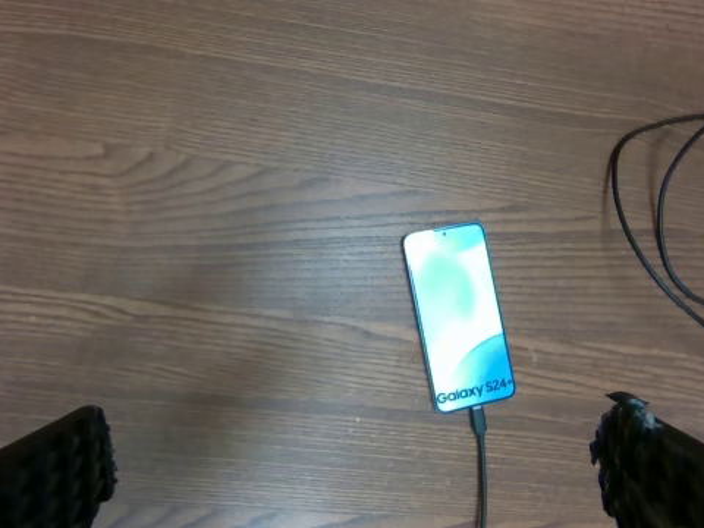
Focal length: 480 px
Measured sideways from the fingers, the position of the phone at (x=465, y=345) is 0.11 m to the right.
In the gripper's forward direction, the gap from the tips to the phone at (x=465, y=345) measures 0.27 m.
